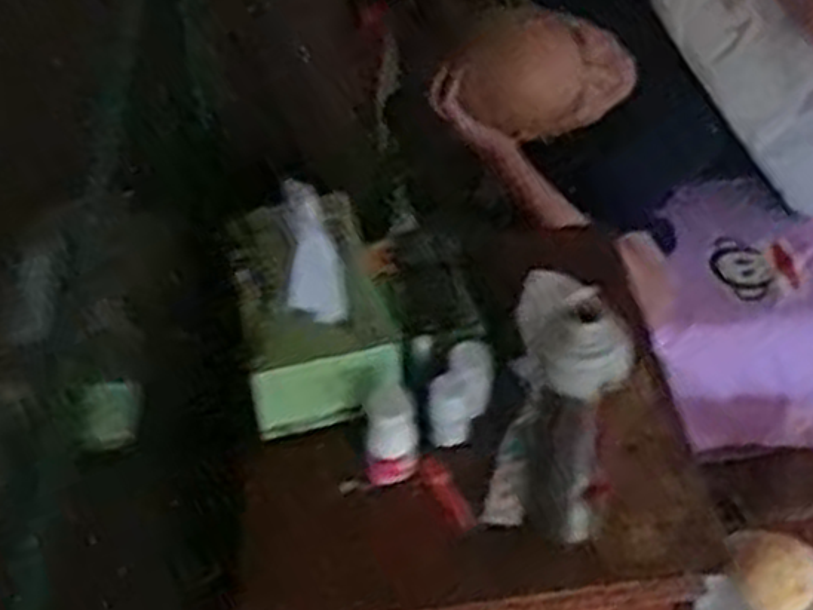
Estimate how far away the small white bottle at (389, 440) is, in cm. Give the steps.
Opposite edges: (391, 381), (391, 485)
Real size: about 8.5 cm
Apparent size = 485 - 381 = 104 px
Focal length: about 1130 px
Depth = focal length * real size / apparent size = 1130 * 8.5 / 104 = 92.4 cm
